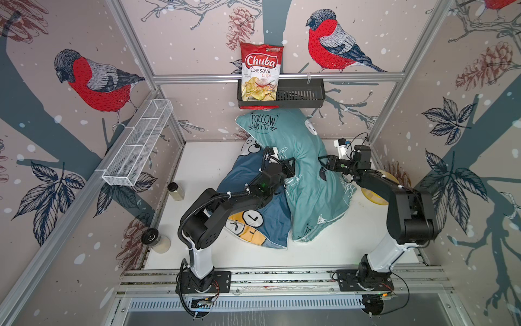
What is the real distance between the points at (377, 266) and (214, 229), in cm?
52.7
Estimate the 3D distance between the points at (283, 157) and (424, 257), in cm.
74.7
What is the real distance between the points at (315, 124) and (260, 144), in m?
0.485
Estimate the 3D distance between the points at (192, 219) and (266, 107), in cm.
60.0
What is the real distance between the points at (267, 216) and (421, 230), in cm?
52.3
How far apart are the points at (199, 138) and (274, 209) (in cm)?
71.9
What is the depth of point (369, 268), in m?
0.649
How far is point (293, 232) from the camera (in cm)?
82.8
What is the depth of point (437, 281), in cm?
76.1
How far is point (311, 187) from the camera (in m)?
0.815
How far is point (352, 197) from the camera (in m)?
0.936
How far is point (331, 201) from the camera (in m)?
0.848
